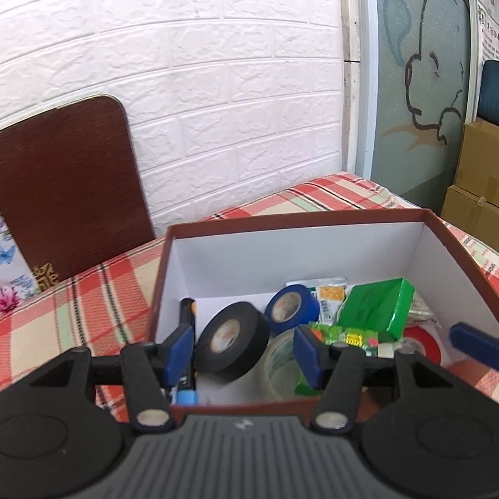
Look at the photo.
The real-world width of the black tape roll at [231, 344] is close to 69 mm.
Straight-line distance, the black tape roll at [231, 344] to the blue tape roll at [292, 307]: 76 mm.
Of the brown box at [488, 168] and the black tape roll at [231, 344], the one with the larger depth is the brown box.
